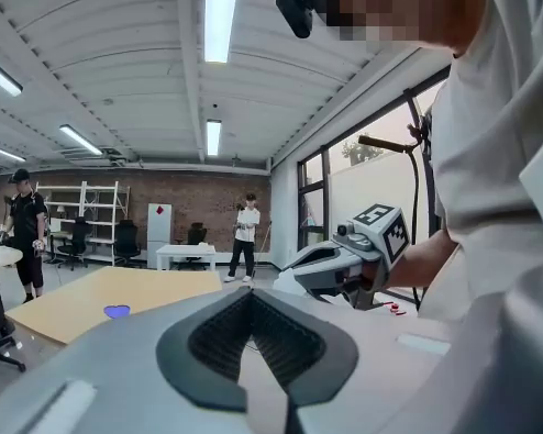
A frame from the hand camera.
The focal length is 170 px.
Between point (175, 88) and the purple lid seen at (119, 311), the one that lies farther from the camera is point (175, 88).
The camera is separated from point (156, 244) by 3.3 m.
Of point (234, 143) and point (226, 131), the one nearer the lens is point (226, 131).
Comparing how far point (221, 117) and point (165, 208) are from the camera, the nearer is point (221, 117).
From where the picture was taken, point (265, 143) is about 3.6 m away.
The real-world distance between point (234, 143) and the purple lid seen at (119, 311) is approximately 3.7 m.
